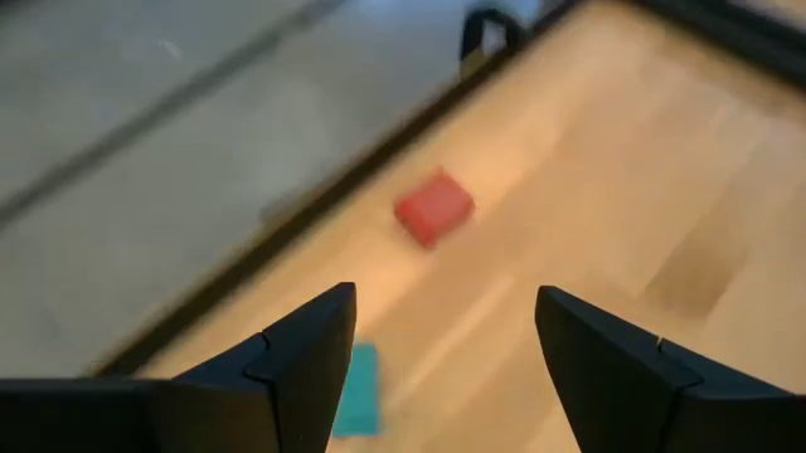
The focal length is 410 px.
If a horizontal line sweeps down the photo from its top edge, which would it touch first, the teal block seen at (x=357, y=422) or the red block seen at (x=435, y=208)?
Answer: the red block
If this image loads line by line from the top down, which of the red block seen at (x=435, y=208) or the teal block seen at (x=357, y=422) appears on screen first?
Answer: the red block
